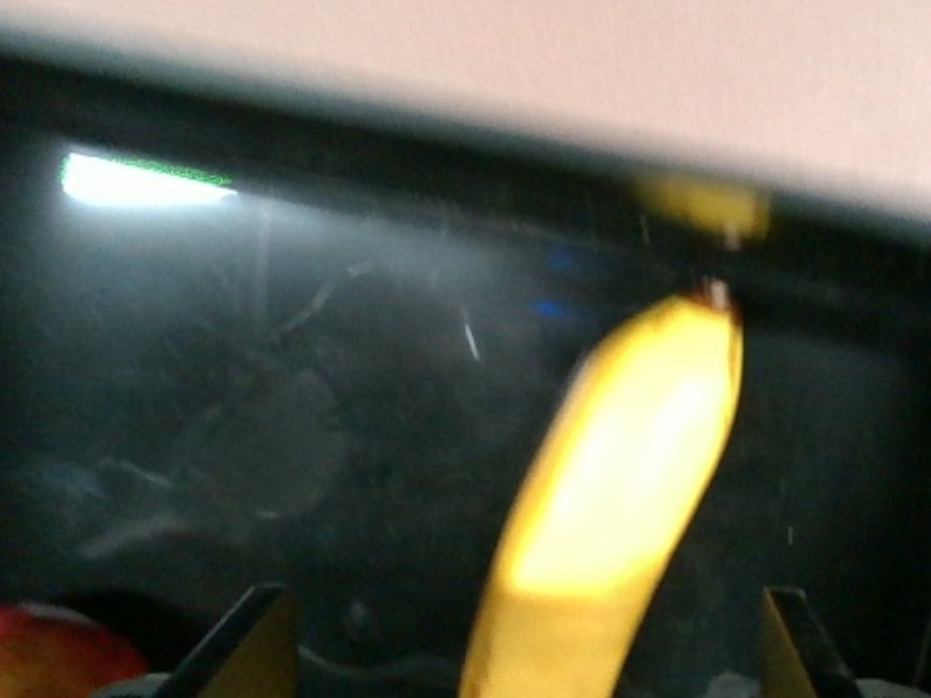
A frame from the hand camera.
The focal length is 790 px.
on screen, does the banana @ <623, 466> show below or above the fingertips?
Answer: above
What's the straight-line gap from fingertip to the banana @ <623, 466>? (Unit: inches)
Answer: around 1.6 inches
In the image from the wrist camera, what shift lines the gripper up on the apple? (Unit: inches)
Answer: left by 4.4 inches, down by 0.4 inches
